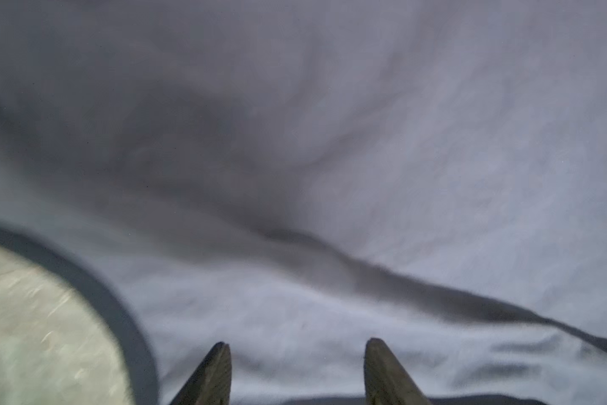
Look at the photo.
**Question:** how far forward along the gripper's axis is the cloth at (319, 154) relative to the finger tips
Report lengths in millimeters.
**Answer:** About 70mm.

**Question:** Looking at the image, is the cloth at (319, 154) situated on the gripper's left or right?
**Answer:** Right.

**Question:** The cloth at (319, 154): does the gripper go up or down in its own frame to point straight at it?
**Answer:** Up.

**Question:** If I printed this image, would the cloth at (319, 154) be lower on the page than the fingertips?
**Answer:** No.

